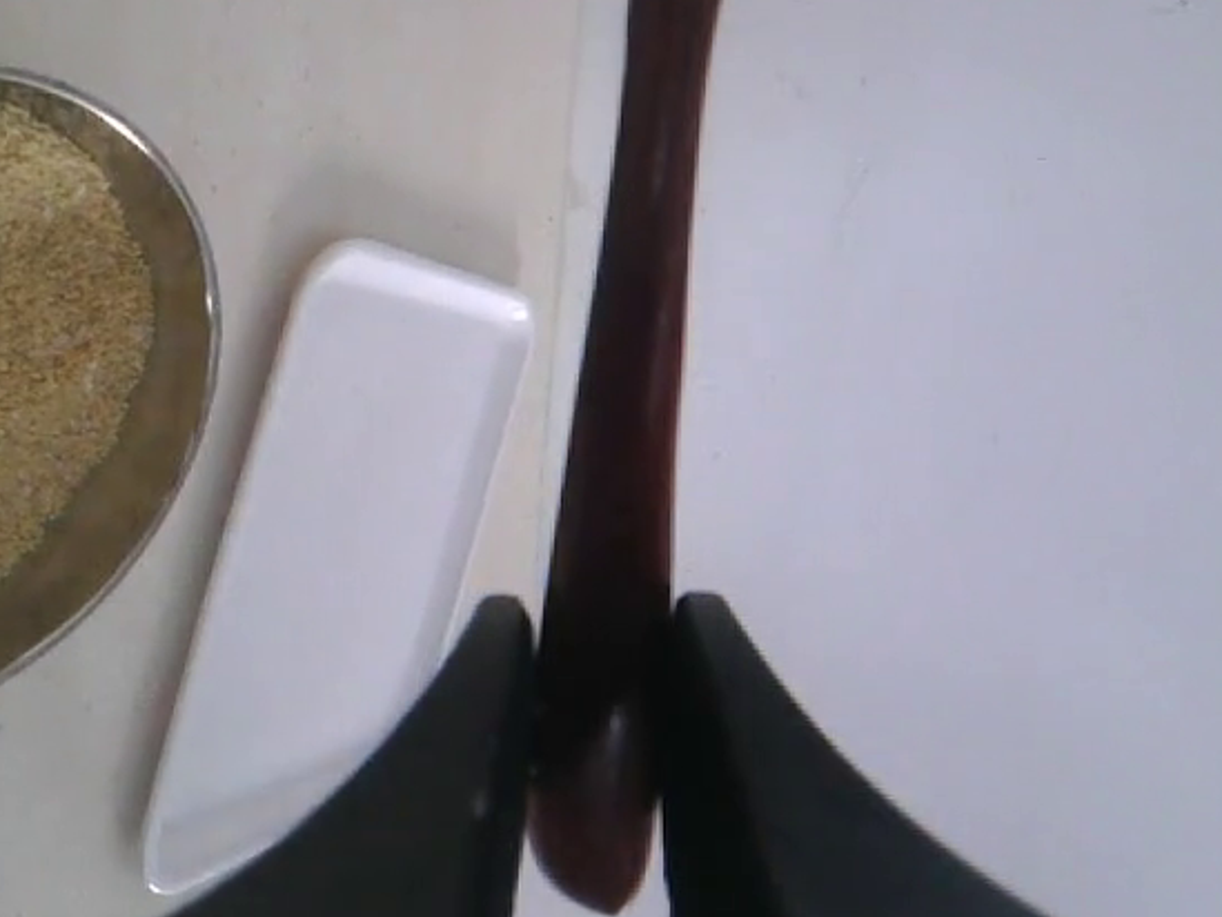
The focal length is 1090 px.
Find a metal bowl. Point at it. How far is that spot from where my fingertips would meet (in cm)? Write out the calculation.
Where the fingertips would meet: pixel (600, 674), depth: about 12.0 cm
Metal bowl: pixel (174, 341), depth: about 27.4 cm
Forward = object depth - fingertip depth = 27.4 - 12.0 = 15.4 cm
Right of the fingertips: about -10.6 cm
Down from the fingertips: about -4.2 cm
Distance = sqrt(forward^2 + right^2 + down^2) = sqrt(15.4^2 + (-10.6)^2 + (-4.2)^2) = 19.2 cm
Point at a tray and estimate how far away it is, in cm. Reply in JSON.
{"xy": [343, 564], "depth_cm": 48.6}
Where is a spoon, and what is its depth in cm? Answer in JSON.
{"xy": [642, 341], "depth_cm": 11.2}
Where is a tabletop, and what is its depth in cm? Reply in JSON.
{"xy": [1011, 452], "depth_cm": 52.0}
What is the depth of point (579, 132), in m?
0.574
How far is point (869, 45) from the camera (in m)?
0.490
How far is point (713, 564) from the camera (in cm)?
62.6
